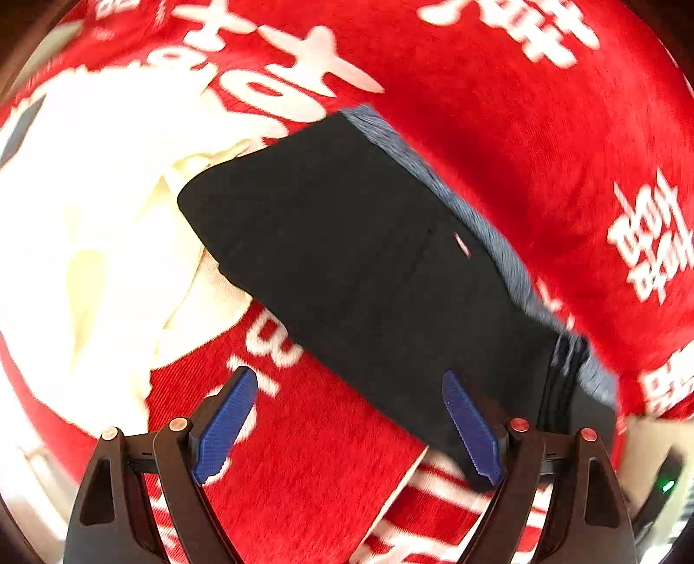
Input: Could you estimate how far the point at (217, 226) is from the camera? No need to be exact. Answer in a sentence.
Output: The estimated depth of the point at (217, 226) from the camera is 15 cm.
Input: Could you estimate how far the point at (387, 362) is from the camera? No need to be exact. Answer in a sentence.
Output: The estimated depth of the point at (387, 362) from the camera is 17 cm.
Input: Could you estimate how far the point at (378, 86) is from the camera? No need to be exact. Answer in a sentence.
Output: The estimated depth of the point at (378, 86) from the camera is 25 cm.
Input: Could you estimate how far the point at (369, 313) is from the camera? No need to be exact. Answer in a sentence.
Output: The estimated depth of the point at (369, 313) from the camera is 17 cm.
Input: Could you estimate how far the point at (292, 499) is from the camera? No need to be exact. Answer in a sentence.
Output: The estimated depth of the point at (292, 499) from the camera is 13 cm.
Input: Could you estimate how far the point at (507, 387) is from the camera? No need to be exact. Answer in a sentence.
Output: The estimated depth of the point at (507, 387) from the camera is 21 cm.
